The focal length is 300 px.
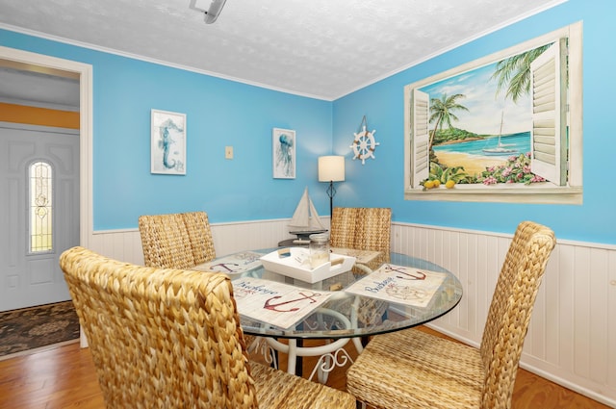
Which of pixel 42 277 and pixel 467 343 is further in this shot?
pixel 42 277

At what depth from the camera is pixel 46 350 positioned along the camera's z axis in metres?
2.32

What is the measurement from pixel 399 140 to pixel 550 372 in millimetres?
2049

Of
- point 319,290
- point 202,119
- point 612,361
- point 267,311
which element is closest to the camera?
point 267,311

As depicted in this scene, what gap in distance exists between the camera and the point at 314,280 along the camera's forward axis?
137 centimetres

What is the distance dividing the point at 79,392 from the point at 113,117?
1.98m

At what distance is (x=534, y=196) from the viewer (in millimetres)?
1991

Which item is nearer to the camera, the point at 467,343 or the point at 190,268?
the point at 190,268

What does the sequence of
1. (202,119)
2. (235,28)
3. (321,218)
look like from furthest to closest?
(321,218)
(202,119)
(235,28)

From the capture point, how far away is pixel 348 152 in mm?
3551

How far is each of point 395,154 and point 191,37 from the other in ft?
6.61

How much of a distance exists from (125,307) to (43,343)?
283 cm

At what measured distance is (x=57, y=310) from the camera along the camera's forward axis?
10.4ft

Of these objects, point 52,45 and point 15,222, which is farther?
point 15,222

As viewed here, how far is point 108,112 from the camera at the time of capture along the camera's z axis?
248 centimetres

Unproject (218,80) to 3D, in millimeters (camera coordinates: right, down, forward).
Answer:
(-892, -1230, 3010)

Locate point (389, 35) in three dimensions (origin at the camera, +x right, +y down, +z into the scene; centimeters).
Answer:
(61, -126, 227)

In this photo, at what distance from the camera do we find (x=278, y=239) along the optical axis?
11.1ft

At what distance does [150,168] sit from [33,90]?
1827 mm

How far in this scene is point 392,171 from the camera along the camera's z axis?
3.01 metres

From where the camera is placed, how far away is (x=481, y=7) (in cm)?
193

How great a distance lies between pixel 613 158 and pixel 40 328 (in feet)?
14.5

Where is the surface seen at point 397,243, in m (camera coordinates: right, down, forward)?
(0.86, 0.38, 2.92)
